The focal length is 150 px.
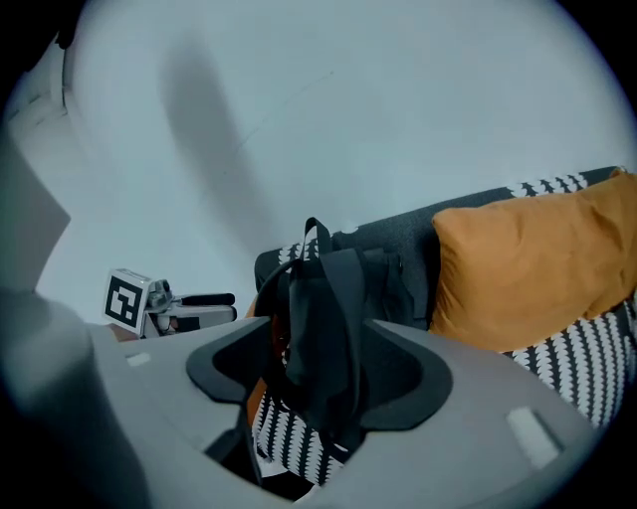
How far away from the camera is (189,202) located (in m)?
0.427

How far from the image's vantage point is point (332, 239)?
1.213 ft

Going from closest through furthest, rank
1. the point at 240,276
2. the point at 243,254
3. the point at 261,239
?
the point at 261,239, the point at 243,254, the point at 240,276

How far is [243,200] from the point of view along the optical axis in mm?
383

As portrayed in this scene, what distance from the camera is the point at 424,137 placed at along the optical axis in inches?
7.51

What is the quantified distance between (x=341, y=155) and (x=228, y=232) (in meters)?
0.447

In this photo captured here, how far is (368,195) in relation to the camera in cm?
30.0

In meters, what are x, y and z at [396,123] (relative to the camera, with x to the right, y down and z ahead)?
(0.129, -0.216, 0.190)

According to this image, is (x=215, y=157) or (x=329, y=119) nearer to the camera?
(x=329, y=119)

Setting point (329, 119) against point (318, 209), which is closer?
point (329, 119)

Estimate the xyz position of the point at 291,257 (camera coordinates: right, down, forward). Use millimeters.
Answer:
(-83, 17, 432)

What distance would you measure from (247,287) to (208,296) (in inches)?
23.62

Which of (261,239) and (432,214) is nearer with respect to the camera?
(432,214)

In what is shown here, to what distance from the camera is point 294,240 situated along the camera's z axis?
44.6cm

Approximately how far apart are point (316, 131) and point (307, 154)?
48 millimetres

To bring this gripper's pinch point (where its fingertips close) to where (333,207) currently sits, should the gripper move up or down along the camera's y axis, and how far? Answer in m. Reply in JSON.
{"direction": "up", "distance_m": 0.158}

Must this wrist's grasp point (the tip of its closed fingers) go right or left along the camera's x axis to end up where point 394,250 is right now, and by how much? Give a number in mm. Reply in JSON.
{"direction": "right", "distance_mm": 167}

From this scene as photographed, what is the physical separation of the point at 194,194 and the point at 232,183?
190mm

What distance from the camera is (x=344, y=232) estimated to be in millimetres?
363

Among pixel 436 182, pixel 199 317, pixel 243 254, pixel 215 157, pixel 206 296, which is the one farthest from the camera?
pixel 243 254

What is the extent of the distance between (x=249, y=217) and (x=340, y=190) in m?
0.281

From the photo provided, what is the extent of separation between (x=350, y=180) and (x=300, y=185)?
4.43 inches

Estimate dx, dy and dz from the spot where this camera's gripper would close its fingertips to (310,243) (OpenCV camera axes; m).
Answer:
(-0.019, -0.078, 0.299)

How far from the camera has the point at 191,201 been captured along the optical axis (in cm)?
42.3

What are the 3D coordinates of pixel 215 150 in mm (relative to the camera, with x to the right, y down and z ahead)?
(-261, -255, 290)

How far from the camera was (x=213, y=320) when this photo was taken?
0.588 ft

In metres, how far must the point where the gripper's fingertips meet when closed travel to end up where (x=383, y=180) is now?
0.288
